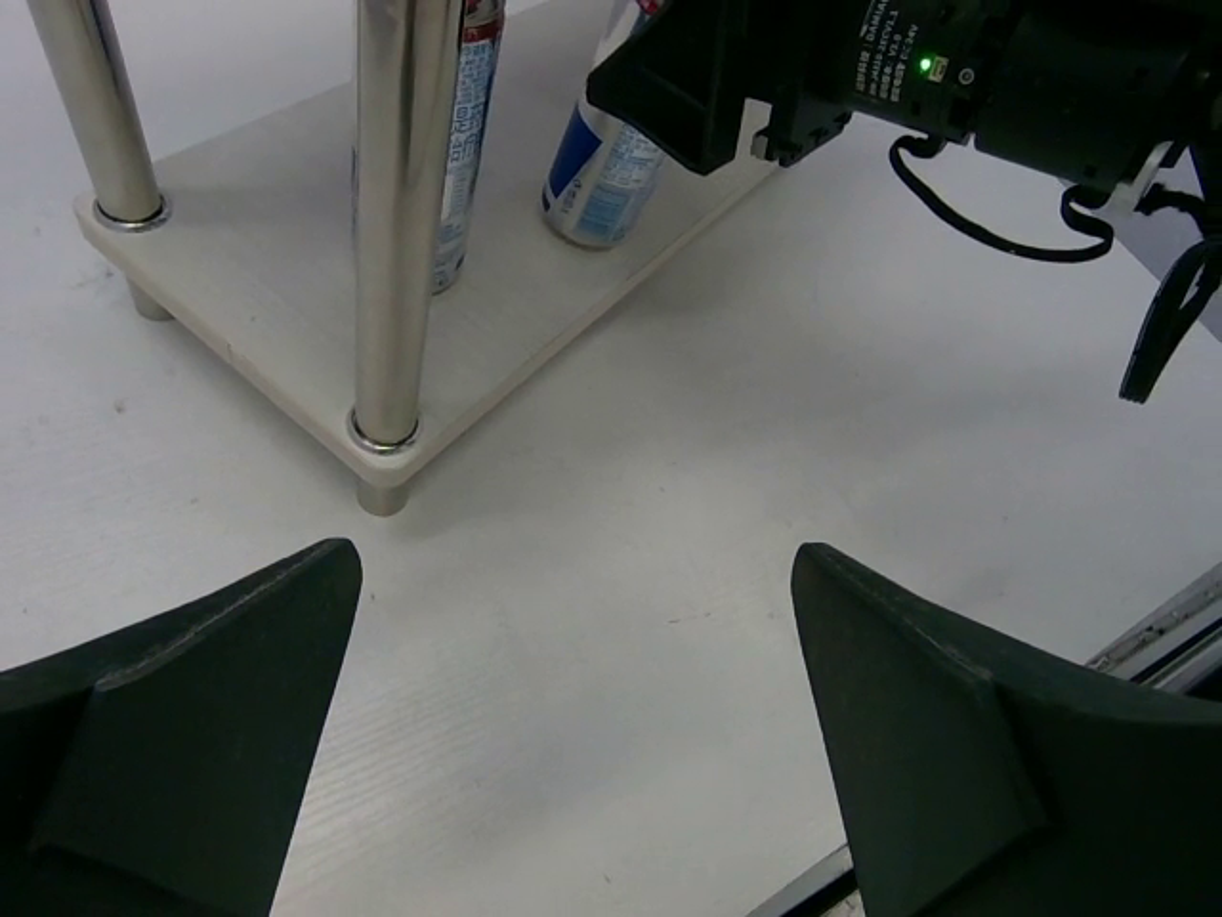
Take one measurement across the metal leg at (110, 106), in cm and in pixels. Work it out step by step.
Real size ≈ 2.2 cm
Edge pixels: (71, 117), (132, 101)
Size in pixels = √((132 - 71)² + (117 - 101)²) = 63 px
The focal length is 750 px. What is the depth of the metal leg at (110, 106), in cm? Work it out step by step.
Distance from the camera = focal length · real size / size in pixels = 750 · 2.2 / 63 = 26.2 cm
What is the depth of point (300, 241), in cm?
34.3
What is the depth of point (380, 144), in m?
0.18
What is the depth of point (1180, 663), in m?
0.45
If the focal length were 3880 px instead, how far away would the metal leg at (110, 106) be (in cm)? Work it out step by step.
Distance from the camera = focal length · real size / size in pixels = 3880 · 2.2 / 63 = 135.5 cm
